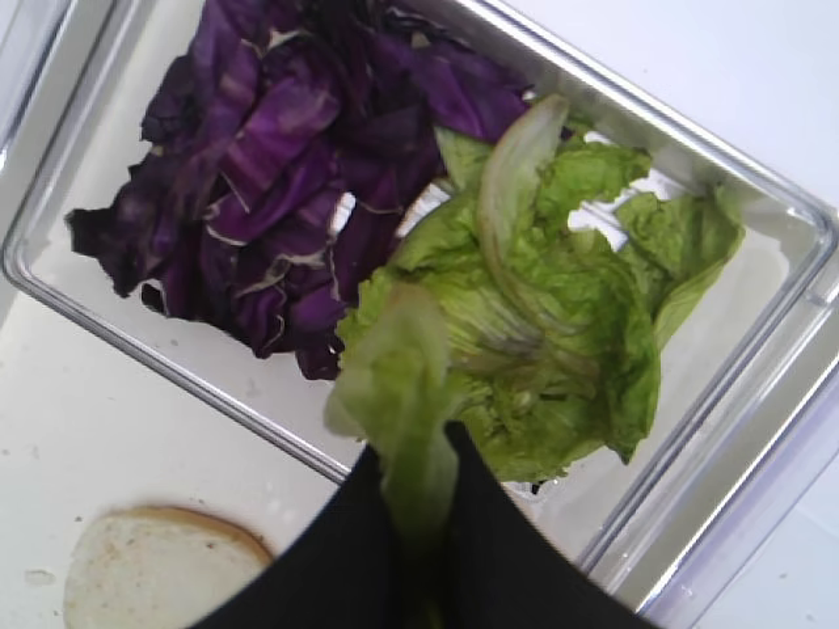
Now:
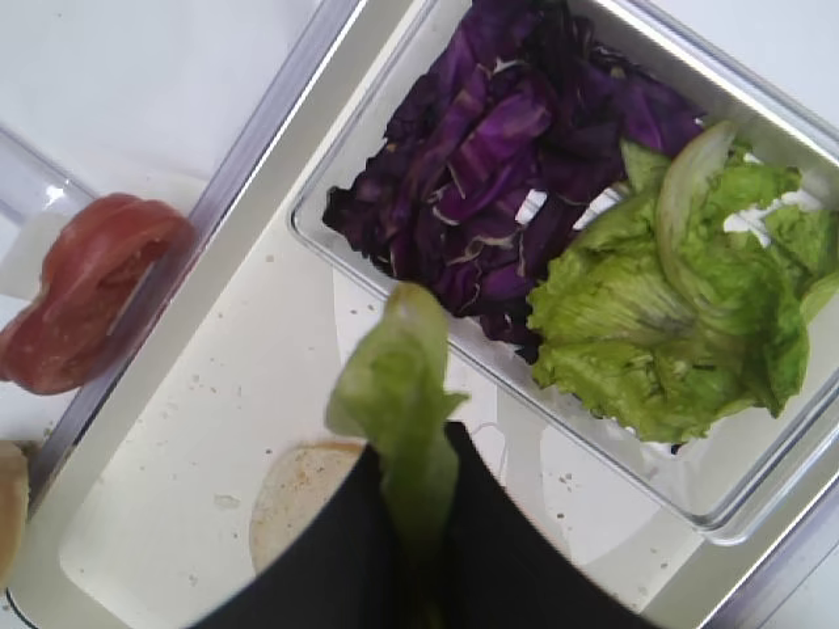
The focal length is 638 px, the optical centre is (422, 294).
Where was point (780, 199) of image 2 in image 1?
[631, 187]
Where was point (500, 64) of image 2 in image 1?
[276, 37]
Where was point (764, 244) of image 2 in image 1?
[617, 243]
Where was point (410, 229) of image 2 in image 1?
[191, 254]
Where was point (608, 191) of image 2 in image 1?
[432, 189]
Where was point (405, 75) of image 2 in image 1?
[171, 59]
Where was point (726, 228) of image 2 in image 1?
[571, 226]
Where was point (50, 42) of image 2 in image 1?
out of view
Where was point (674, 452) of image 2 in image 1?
[535, 492]
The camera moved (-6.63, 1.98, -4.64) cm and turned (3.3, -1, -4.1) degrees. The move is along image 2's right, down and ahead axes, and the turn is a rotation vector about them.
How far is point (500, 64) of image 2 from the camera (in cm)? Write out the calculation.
Match in image 1: (276, 37)
Lens distortion: small
Corrected for the turn = (276, 37) rotated by (-3.3, 1, 4.1) degrees = (308, 71)
Shift in x = 308 − 500 = -192 px
Pixels from centre = 308 − 422 = -114 px
Depth = (focal length × move right − pixels from centre × move ahead) ÷ shift = (638 × (-6.63) − (-114) × (-4.64)) ÷ (-192) = (-4229.94 − 528.96) ÷ (-192) = -4758.9 ÷ (-192) = 24.8 cm
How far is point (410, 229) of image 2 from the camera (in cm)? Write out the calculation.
Match in image 1: (191, 254)
Lens distortion: small
Corrected for the turn = (191, 254) rotated by (-3.3, 1, 4.1) degrees = (206, 275)
Shift in x = 206 − 410 = -204 px
Pixels from centre = 206 − 422 = -216 px
Depth = (focal length × move right − pixels from centre × move ahead) ÷ shift = (638 × (-6.63) − (-216) × (-4.64)) ÷ (-204) = (-4229.94 − 1002.24) ÷ (-204) = -5232.18 ÷ (-204) = 25.6 cm
